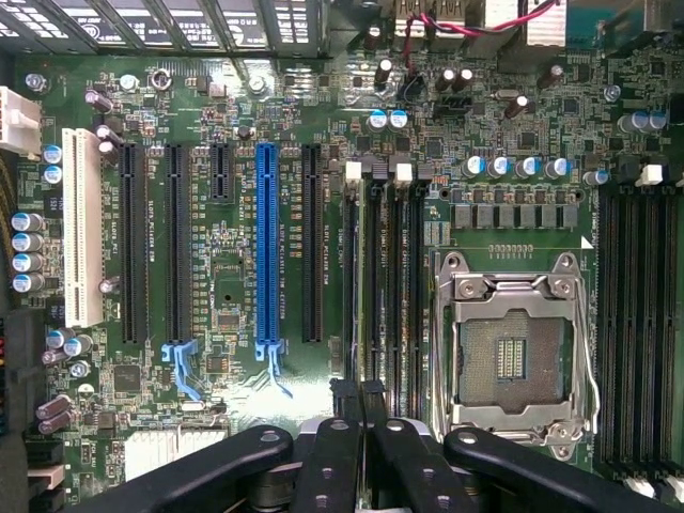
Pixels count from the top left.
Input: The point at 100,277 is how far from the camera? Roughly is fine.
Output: Depth: 193 millimetres.
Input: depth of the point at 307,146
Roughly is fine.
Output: Estimated at 194 millimetres.
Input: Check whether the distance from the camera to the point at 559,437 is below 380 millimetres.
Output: yes
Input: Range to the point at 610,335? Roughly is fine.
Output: It's about 206 millimetres away.
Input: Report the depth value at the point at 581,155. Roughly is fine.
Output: Roughly 205 millimetres.
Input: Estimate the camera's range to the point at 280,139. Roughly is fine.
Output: It's roughly 198 millimetres from the lens.
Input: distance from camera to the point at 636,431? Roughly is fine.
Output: Around 207 millimetres.
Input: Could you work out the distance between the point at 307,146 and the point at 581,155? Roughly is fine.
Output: Best guess: 134 millimetres.
